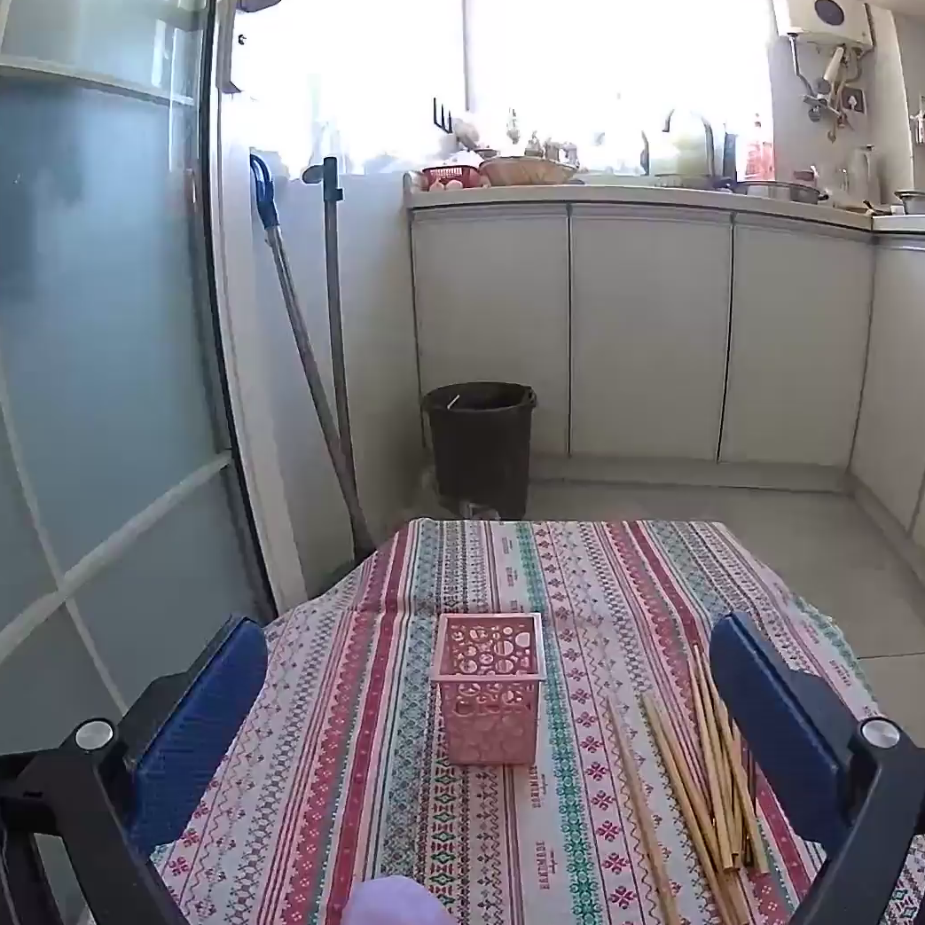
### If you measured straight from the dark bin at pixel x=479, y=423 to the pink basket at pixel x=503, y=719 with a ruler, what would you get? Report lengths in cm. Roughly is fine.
About 83 cm.

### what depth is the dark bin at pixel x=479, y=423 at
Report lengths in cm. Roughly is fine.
It's roughly 114 cm from the lens.

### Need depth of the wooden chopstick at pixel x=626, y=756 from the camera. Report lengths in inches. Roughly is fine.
Close to 15 in.

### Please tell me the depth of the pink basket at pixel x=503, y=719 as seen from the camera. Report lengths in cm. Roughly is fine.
Roughly 36 cm from the viewpoint.

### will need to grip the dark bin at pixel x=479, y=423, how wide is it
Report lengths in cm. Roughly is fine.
The dark bin at pixel x=479, y=423: about 21 cm.

